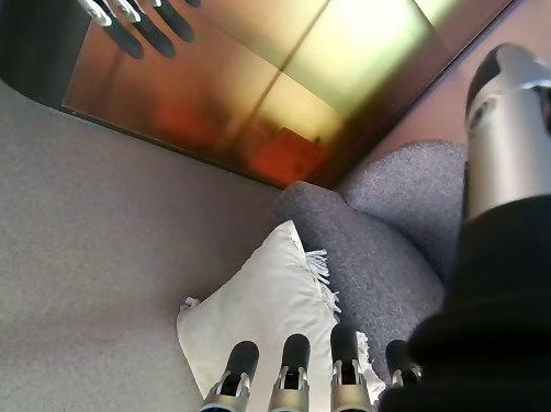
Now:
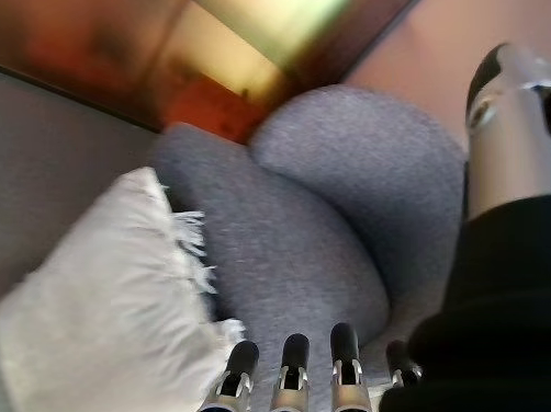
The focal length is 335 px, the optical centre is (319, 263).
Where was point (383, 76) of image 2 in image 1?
[438, 118]
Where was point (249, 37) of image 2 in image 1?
[326, 97]
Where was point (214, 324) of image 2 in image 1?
hidden
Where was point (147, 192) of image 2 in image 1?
[292, 239]
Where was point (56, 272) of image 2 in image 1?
[238, 298]
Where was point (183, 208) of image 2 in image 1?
[311, 248]
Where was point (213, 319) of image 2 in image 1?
hidden
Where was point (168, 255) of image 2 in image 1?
[314, 285]
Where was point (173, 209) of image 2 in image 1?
[304, 249]
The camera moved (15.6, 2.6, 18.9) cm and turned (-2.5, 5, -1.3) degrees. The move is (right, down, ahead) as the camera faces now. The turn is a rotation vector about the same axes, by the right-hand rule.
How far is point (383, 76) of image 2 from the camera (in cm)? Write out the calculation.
In image 1: (438, 118)
Lens distortion: small
Without the rotation = (438, 118) rotated by (2.5, -5, 1.3) degrees = (411, 107)
Shift in y = 107 - 76 = 31 px
Pixels from centre = 107 - 263 = -156 px
Depth = (focal length × move down - pixels from centre × move ahead) / shift = (335 × 2.6 - (-156) × 18.9) / 31 = (871 - (-2948.4)) / 31 = 3819.4 / 31 = 123.2 cm
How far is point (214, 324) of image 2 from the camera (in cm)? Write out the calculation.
In image 1: hidden, so can't triangulate
Depth by eye ≈ 50.7 cm
